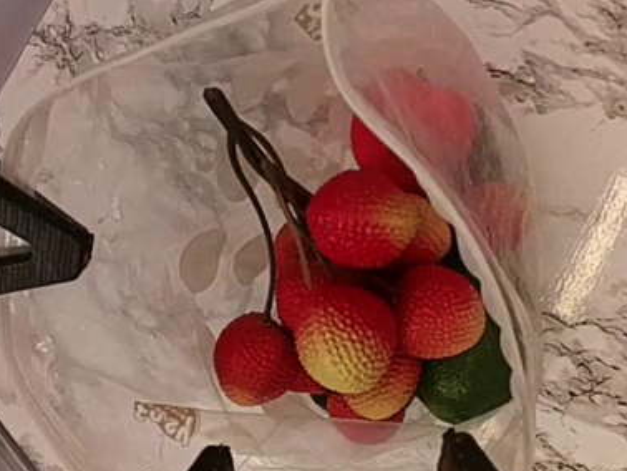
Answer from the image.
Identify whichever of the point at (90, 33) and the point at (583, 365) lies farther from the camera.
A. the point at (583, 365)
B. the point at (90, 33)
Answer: B.
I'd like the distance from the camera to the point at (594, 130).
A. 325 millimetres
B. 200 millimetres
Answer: A.
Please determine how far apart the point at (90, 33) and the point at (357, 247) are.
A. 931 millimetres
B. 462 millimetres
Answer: B.
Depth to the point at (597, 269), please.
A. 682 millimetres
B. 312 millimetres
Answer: B.
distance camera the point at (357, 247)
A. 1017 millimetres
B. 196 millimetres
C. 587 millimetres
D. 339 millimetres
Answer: B.
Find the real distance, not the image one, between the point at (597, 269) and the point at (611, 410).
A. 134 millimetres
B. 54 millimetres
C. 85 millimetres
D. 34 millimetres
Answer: C.
